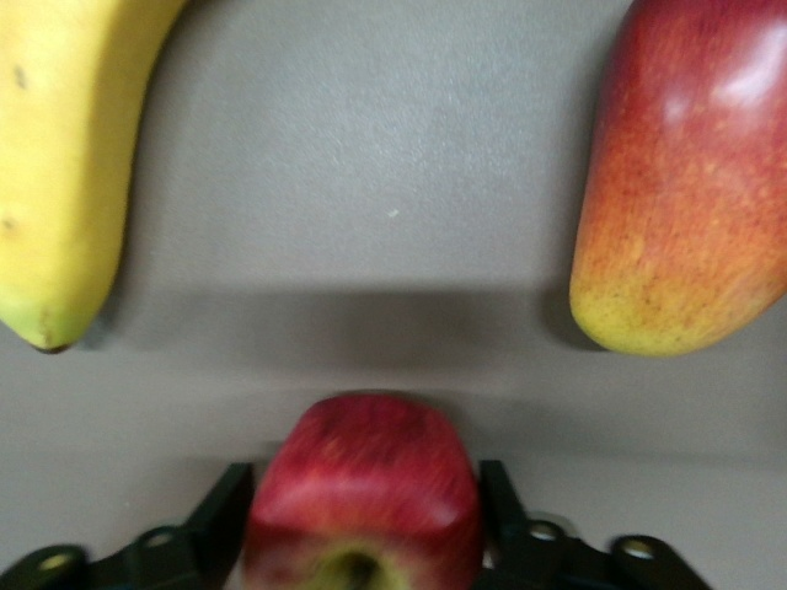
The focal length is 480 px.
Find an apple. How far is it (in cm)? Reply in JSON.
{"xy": [367, 503], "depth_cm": 11.6}
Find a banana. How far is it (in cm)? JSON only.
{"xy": [78, 58], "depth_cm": 12.2}
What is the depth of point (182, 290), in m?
0.17
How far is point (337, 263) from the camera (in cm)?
16.2
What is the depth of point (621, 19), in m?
0.15
